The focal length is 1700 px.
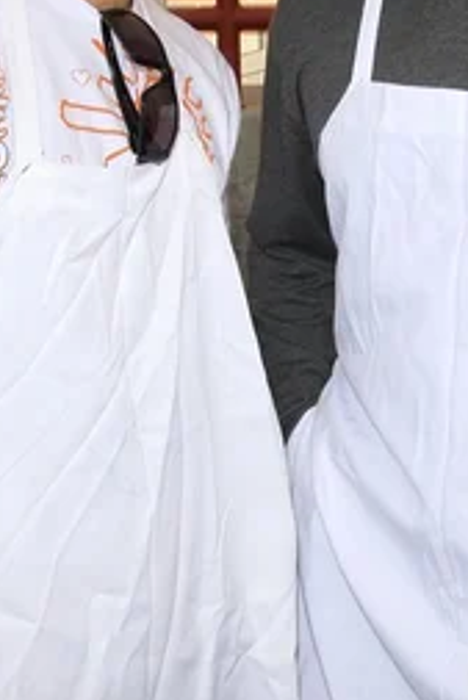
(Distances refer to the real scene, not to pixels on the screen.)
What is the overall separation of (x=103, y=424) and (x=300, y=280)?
1.75 ft

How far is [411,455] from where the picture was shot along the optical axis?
1.76m

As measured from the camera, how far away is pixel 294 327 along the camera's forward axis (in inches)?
81.0

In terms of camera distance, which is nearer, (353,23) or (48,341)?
(48,341)

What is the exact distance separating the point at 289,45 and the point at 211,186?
295mm

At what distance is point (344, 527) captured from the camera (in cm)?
184

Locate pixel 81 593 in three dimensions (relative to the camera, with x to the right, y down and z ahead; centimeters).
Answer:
(-14, 23, 163)

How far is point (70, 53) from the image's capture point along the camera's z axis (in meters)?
1.67

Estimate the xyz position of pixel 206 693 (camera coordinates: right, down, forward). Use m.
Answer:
(-0.03, 0.35, 1.74)

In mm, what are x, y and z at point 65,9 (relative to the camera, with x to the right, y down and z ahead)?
(-169, -341, 1699)

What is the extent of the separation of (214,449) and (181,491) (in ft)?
0.24

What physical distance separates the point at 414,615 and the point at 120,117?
1.99ft

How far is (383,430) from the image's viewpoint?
5.86ft

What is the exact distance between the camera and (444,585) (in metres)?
1.77

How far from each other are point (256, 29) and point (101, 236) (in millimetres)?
1664

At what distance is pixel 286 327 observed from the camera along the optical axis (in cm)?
206

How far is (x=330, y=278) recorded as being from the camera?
2066 mm

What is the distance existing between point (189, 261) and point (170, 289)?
0.05 m

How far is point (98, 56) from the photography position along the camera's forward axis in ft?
5.56
